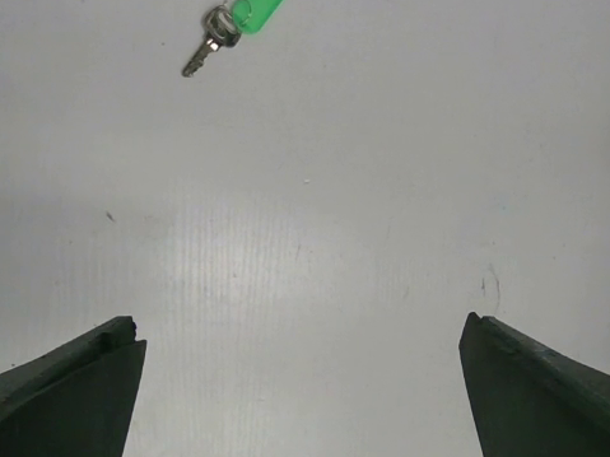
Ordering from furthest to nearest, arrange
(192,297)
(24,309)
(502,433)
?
(192,297) > (24,309) > (502,433)

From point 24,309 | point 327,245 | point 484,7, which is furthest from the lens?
point 484,7

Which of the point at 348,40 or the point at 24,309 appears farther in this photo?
the point at 348,40

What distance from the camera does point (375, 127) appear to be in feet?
1.370

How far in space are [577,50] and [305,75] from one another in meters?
0.271

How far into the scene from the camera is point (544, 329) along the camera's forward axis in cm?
49.6

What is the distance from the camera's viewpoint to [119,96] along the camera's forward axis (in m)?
0.345

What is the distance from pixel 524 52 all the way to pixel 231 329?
0.336m

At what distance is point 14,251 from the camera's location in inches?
12.76

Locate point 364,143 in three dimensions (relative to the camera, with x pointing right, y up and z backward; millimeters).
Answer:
(44, 63, -414)

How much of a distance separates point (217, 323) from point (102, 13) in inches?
8.12

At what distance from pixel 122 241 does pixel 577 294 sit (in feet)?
1.338

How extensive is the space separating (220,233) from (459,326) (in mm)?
217

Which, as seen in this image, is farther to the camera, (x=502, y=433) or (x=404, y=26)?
(x=404, y=26)

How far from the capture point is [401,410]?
435 mm

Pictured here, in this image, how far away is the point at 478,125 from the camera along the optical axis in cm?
45.6

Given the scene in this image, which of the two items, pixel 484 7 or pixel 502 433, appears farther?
pixel 484 7

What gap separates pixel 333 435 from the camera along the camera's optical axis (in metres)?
0.411

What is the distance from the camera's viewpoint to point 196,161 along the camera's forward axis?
1.198 feet

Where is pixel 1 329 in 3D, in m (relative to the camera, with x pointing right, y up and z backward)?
(-0.178, -0.059, -0.322)

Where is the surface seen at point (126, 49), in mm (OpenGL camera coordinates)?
(-109, 110, -347)

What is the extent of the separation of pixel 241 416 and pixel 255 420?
0.036ft

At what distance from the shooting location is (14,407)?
3.24 inches
